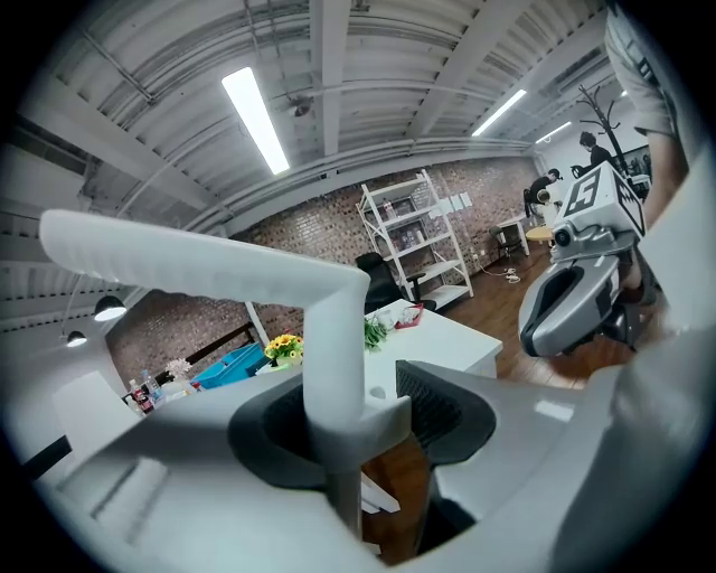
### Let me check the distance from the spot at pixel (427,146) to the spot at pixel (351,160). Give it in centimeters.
Roughly 144.4 cm in a straight line.

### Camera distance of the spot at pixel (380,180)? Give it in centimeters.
About 269.3 cm.

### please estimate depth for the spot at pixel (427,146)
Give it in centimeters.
The camera is 237.1 cm from the spot at pixel (427,146).

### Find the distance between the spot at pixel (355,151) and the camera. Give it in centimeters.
About 204.4 cm.

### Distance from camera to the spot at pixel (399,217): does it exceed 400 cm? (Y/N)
N

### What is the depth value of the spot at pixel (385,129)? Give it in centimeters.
The depth is 221.8 cm.

